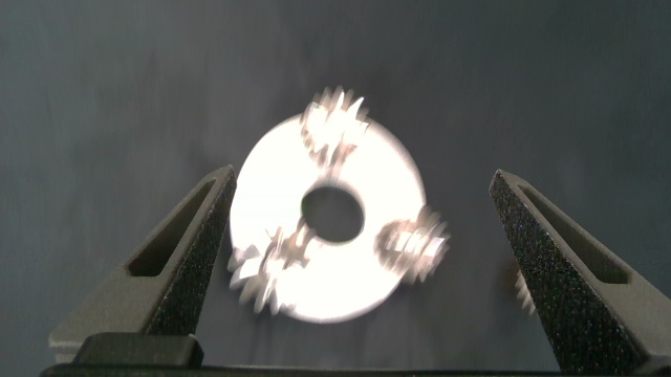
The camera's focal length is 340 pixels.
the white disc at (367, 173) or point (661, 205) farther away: Point (661, 205).
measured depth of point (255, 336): 21.9 cm.
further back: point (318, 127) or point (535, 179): Point (535, 179).
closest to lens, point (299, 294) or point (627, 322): Point (627, 322).
